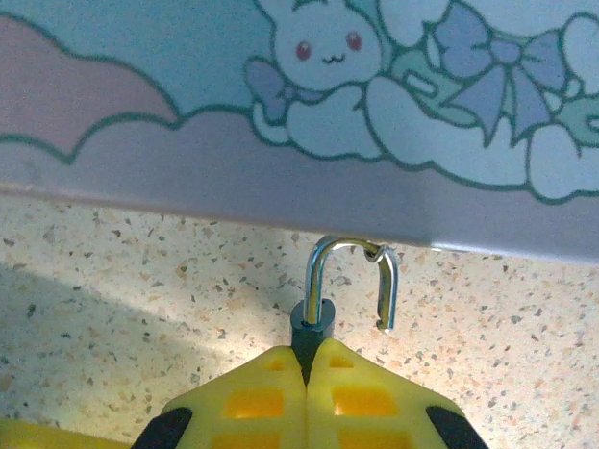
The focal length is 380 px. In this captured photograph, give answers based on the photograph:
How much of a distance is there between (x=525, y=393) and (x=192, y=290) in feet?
0.442

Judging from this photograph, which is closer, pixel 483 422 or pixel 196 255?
pixel 196 255

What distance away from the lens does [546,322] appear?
145 mm

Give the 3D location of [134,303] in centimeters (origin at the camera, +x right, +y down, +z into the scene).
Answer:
(-5.3, 2.5, 12.0)

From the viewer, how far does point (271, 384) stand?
0.071 metres

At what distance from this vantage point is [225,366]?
12.7 cm

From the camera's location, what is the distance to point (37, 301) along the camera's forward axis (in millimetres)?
116

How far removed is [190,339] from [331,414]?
7.6 centimetres

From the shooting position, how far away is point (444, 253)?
0.442ft

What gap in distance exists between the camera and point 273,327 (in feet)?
0.421

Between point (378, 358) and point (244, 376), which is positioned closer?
point (244, 376)

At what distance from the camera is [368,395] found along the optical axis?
0.232ft

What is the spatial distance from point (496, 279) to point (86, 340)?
0.144 meters

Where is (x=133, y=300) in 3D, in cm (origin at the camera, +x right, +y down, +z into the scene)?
(-5.3, 2.4, 12.0)

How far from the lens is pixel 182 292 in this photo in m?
0.122

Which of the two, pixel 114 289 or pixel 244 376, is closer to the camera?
pixel 244 376

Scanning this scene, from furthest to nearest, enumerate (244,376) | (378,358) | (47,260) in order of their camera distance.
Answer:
(378,358) > (47,260) > (244,376)

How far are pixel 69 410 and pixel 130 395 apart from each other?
0.019m

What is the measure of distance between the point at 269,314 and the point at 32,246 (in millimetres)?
76

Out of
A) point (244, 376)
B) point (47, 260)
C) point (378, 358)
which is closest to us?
point (244, 376)

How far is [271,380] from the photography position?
73 mm

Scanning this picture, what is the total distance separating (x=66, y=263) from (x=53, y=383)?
39 mm

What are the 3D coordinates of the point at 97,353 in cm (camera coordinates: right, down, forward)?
(-6.5, 4.2, 12.0)
